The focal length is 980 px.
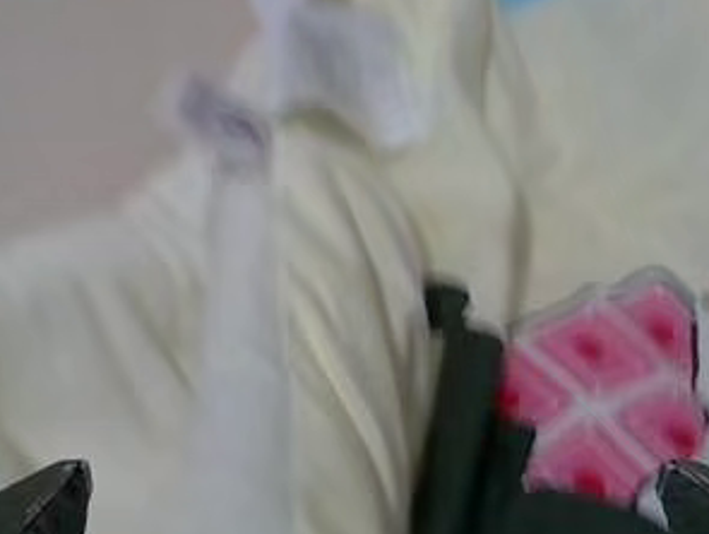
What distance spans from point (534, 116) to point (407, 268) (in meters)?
0.09

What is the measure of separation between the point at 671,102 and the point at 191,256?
0.18 metres

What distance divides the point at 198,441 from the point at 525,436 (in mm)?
91

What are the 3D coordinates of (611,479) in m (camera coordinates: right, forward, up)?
(0.065, 0.249, -0.055)

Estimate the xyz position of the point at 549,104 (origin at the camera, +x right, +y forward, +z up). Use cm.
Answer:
(7.2, 37.5, 5.9)

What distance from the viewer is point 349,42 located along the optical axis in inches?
16.09

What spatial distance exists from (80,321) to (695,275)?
0.18m

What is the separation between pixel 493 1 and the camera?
42.2 cm

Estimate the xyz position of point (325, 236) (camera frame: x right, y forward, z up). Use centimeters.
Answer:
(-1.1, 33.7, 1.0)

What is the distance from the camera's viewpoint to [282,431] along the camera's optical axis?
27.2cm

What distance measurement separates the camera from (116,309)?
29.2 centimetres

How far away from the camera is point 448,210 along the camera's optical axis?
0.34m

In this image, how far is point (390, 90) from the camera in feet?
1.28

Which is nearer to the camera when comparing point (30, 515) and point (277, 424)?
point (30, 515)

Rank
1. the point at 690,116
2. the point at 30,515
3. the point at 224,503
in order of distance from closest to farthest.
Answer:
the point at 30,515 → the point at 224,503 → the point at 690,116

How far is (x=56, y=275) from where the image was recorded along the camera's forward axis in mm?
292

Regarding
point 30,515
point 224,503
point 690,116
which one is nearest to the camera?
point 30,515

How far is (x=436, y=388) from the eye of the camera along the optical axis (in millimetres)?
282

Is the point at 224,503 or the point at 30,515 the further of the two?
the point at 224,503

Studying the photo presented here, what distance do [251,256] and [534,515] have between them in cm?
13.4

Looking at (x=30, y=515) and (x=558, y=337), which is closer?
(x=30, y=515)

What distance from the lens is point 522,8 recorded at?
0.42 metres

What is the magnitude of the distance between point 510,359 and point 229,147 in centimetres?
13.6
